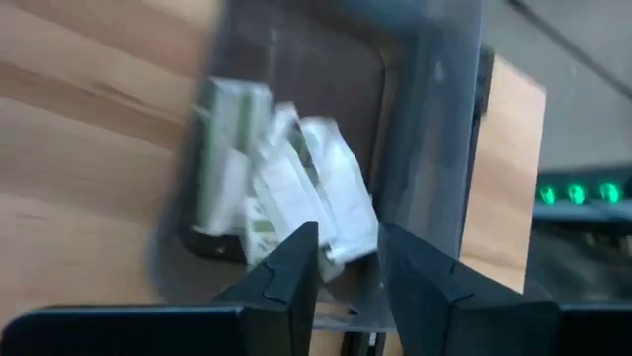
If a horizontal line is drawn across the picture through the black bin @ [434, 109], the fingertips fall below it.
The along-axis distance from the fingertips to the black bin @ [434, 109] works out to 12.8 centimetres.
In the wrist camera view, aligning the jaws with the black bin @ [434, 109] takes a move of 6.7 centimetres right and 2.3 centimetres up.
